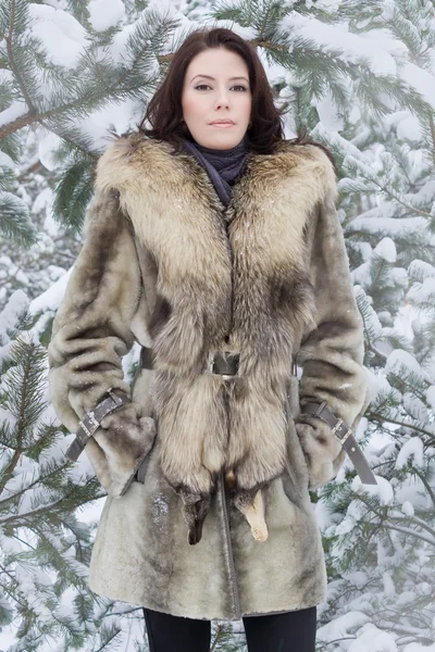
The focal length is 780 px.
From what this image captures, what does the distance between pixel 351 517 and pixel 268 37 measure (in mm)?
1832

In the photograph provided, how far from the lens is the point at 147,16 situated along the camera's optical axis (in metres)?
2.24

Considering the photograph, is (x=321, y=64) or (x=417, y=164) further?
(x=417, y=164)

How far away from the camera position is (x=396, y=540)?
3.31 meters

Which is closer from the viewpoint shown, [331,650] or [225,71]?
[225,71]

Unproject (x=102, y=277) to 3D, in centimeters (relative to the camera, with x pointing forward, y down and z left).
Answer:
(203, -13, 30)

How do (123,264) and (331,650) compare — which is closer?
(123,264)

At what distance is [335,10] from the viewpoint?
2564mm

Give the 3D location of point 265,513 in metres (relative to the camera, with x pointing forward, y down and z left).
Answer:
(1.89, 0.45, -0.12)

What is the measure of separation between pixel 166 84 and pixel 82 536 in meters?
1.69

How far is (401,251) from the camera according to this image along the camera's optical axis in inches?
136

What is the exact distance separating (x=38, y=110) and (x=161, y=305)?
0.84m

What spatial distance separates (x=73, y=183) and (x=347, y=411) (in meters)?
1.33

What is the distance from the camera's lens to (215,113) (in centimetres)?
208

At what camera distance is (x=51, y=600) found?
2760 mm

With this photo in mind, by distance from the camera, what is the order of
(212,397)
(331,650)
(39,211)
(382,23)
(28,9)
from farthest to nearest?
(39,211), (331,650), (382,23), (28,9), (212,397)

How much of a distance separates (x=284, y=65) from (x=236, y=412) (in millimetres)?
1322

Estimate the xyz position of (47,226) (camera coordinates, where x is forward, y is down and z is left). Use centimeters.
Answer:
(664, -85, 145)

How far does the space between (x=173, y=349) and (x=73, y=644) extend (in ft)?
5.45

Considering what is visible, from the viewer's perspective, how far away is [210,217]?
195 centimetres

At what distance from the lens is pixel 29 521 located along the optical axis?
2.68 metres

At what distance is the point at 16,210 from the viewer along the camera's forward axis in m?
2.63

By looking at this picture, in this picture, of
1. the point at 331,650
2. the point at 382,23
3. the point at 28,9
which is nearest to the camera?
the point at 28,9
